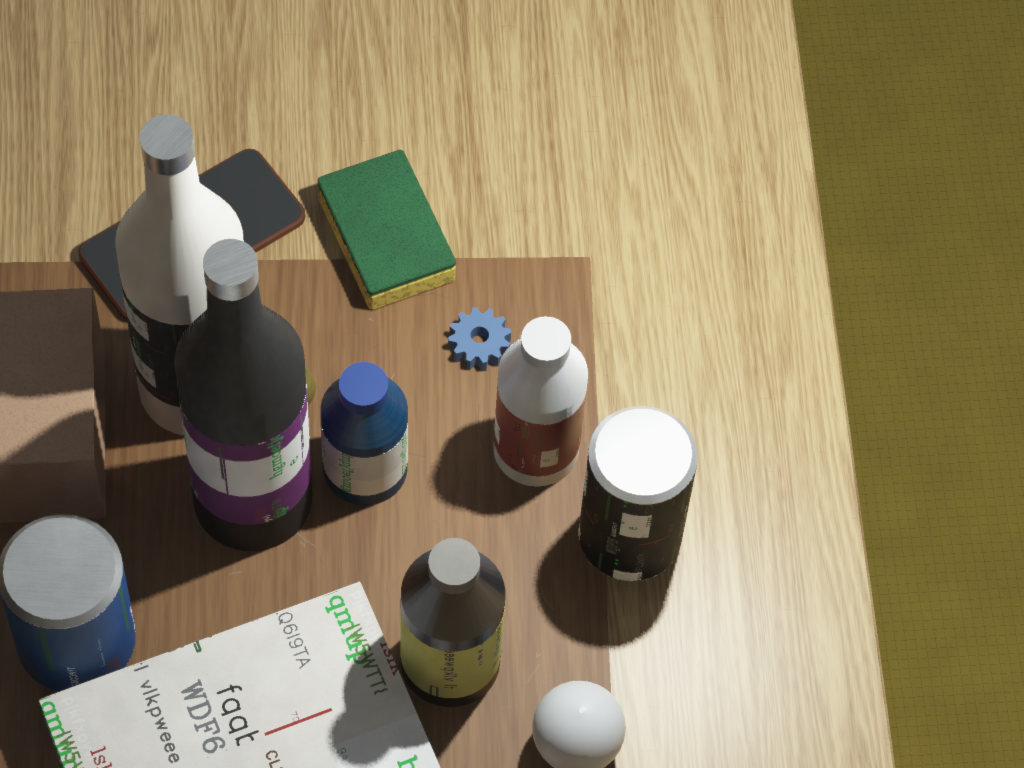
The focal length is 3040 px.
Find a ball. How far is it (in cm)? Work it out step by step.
Pixel: (579, 726)
Opposite edges: (533, 724), (625, 724)
Size in pixels = 625 - 533 = 92 px
Real size ≈ 5.5 cm
Distance = focal length × real size / size in pixels = 3040 × 5.5 / 92 = 181.7 cm
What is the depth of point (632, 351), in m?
2.002
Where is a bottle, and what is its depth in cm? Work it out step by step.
Pixel: (364, 435)
Opposite edges: (321, 433), (407, 433)
Size in pixels = 407 - 321 = 86 px
Real size ≈ 5.3 cm
Distance = focal length × real size / size in pixels = 3040 × 5.3 / 86 = 187.3 cm
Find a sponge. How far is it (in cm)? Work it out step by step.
Pixel: (386, 229)
Opposite edges: (357, 164), (416, 293)
Size in pixels = √((416 - 357)² + (293 - 164)²) = 142 px
Real size ≈ 9.9 cm
Distance = focal length × real size / size in pixels = 3040 × 9.9 / 142 = 211.9 cm
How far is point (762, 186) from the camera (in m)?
2.064
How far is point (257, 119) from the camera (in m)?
2.075
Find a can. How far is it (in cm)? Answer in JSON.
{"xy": [67, 601], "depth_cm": 178.4}
